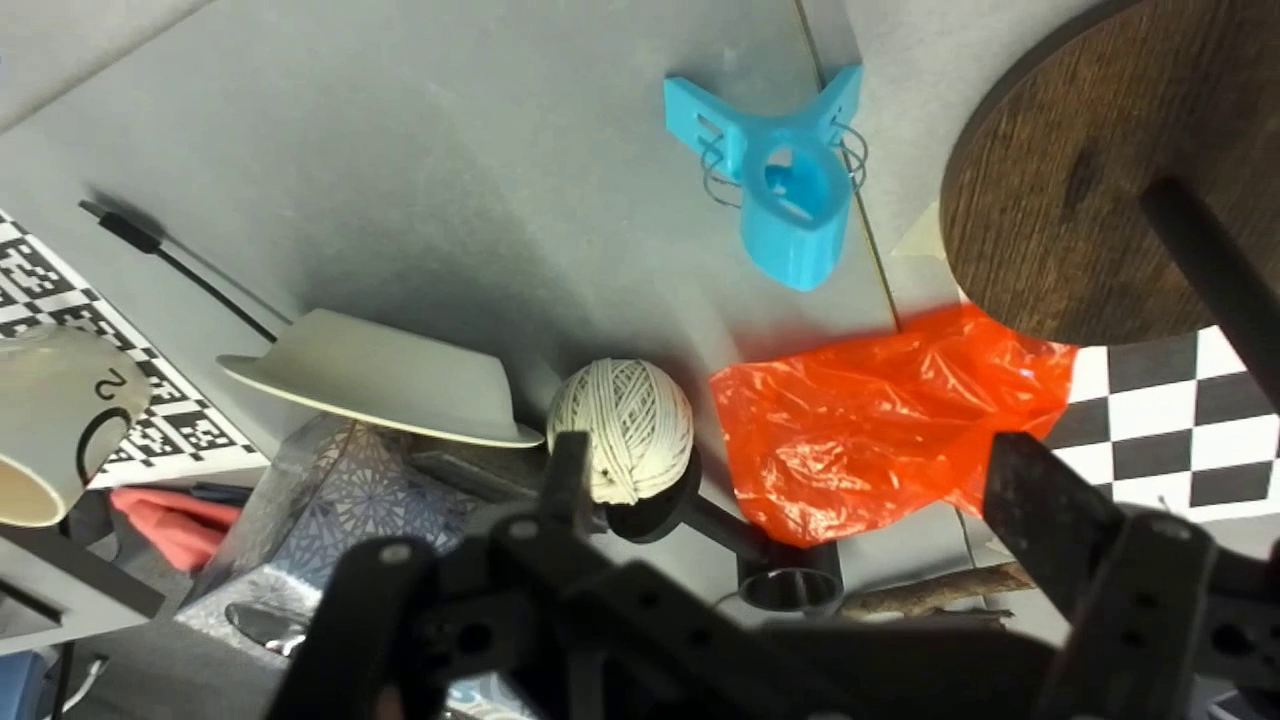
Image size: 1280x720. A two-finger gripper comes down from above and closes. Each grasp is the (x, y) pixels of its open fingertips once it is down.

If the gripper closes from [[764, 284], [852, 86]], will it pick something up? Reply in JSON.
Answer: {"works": true}

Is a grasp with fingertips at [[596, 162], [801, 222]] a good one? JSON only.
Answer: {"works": false, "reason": "finger_hits_object"}

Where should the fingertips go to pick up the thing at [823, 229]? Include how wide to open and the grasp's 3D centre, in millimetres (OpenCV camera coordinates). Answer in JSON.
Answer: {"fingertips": [[678, 182], [896, 216]], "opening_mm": 75, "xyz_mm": [49, -55, 250]}

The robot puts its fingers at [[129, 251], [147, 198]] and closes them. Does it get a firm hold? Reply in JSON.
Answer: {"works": true}

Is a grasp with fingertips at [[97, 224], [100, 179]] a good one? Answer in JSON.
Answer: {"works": true}

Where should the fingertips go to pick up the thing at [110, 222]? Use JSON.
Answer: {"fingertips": [[106, 238], [150, 202]]}

